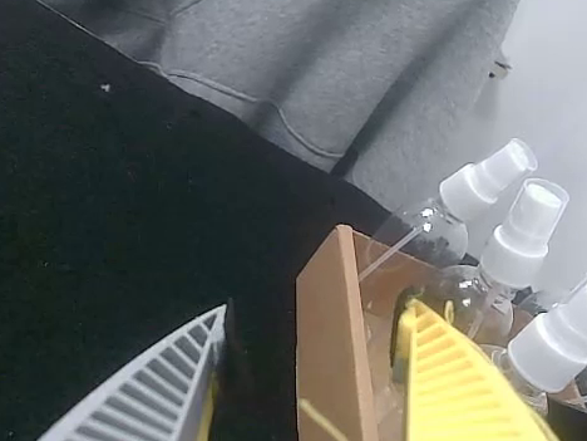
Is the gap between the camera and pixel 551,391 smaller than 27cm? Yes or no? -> yes
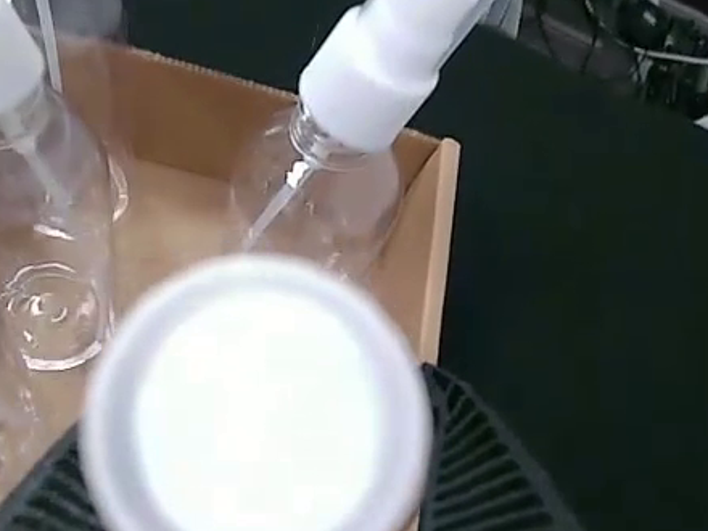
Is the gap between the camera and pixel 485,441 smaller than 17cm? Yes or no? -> yes
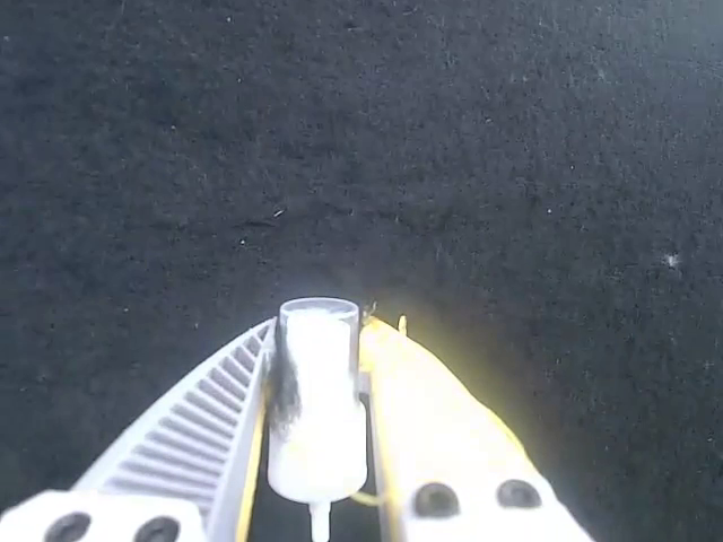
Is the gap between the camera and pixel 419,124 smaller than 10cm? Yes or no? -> no
